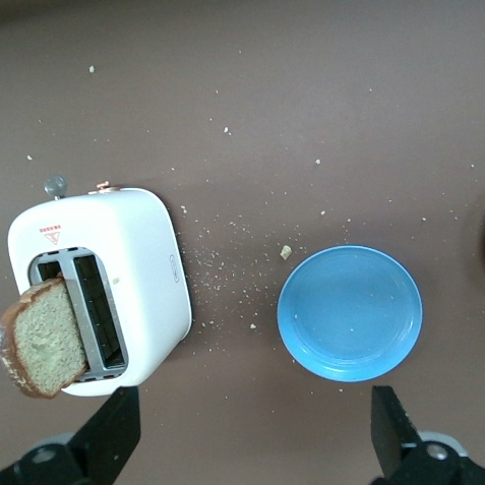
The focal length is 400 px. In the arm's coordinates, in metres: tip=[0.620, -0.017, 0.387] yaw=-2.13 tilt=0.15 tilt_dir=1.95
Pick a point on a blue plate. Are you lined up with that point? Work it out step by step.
Blue plate: pixel (350, 302)
Spot straight below the gripper: (300, 230)
Offset right in the image ≈ 0.070 m
Offset up in the image ≈ -0.101 m
Image right, in the arm's axes = (cos(yaw), sin(yaw)) = (cos(-2.13), sin(-2.13)) = (-0.531, -0.848)
Image up, in the arm's axes = (-sin(yaw), cos(yaw)) = (0.848, -0.531)
Move = offset right × image right + offset up × image up = 0.070 × (-0.531, -0.848) + (-0.101) × (0.848, -0.531) = (-0.123, -0.006) m
Target = tip + move = (0.620, -0.017) + (-0.123, -0.006) = (0.497, -0.023) m
Length of the move = √((-0.123)² + (-0.006)²) = 0.123 m
Lined up (within 0.02 m)? 0.123 ≥ 0.02, so no
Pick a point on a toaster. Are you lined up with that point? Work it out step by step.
Toaster: pixel (108, 238)
Spot straight below the gripper: (300, 230)
Offset right in the image ≈ -0.189 m
Offset up in the image ≈ 0.022 m (measured parallel to the ground, though from here the point appears below the landing spot)
Image right, in the arm's axes = (cos(yaw), sin(yaw)) = (cos(-2.13), sin(-2.13)) = (-0.531, -0.848)
Image up, in the arm's axes = (-sin(yaw), cos(yaw)) = (0.848, -0.531)
Move = offset right × image right + offset up × image up = -0.189 × (-0.531, -0.848) + 0.022 × (0.848, -0.531) = (0.119, 0.149) m
Target = tip + move = (0.620, -0.017) + (0.119, 0.149) = (0.739, 0.132) m
Length of the move = √(0.119² + 0.149²) = 0.191 m
Lined up (within 0.02 m)? 0.191 ≥ 0.02, so no
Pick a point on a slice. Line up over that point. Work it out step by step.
Slice: pixel (42, 355)
Spot straight below the gripper: (300, 230)
Offset right in the image ≈ -0.245 m
Offset up in the image ≈ -0.086 m
Image right, in the arm's axes = (cos(yaw), sin(yaw)) = (cos(-2.13), sin(-2.13)) = (-0.531, -0.848)
Image up, in the arm's axes = (-sin(yaw), cos(yaw)) = (0.848, -0.531)
Move = offset right × image right + offset up × image up = -0.245 × (-0.531, -0.848) + (-0.086) × (0.848, -0.531) = (0.057, 0.253) m
Target = tip + move = (0.620, -0.017) + (0.057, 0.253) = (0.677, 0.236) m
Length of the move = √(0.057² + 0.253²) = 0.259 m
Lined up already (within 0.02 m)? 0.259 ≥ 0.02, so no
